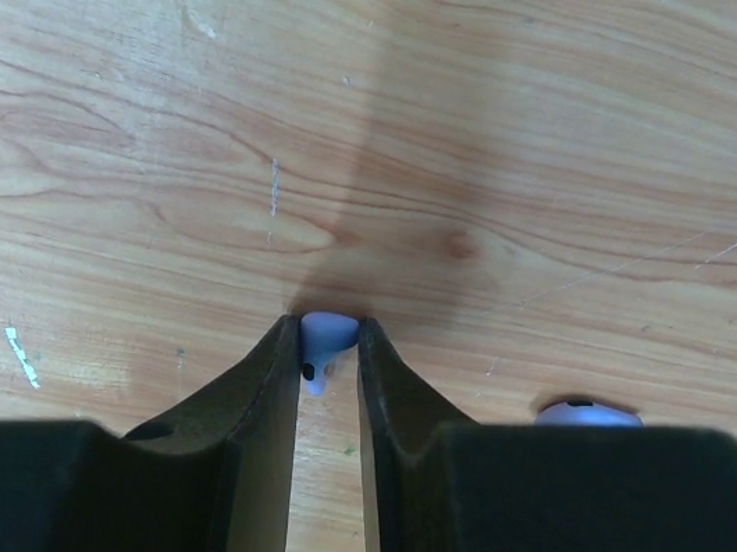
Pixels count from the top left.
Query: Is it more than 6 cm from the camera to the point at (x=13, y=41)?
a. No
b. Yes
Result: b
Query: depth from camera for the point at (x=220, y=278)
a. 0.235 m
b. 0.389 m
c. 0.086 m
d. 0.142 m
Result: d
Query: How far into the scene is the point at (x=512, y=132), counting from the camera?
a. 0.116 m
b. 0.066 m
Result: a
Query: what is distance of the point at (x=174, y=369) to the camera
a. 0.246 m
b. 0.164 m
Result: b
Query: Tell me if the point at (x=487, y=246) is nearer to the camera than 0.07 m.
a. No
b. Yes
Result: a
